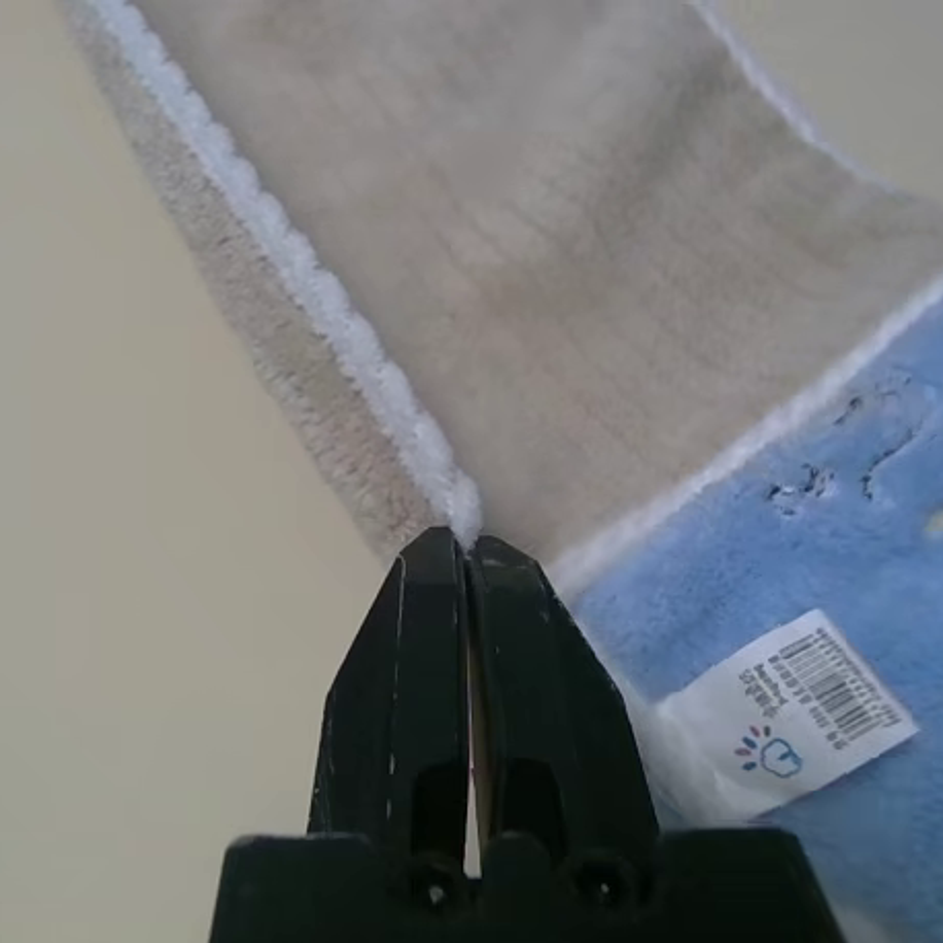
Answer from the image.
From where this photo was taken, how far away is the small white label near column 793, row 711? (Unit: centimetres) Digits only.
14
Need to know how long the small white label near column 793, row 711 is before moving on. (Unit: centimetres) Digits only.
4
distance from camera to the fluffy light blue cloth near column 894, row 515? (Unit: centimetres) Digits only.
15
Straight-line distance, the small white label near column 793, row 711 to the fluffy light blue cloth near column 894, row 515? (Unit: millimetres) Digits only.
48
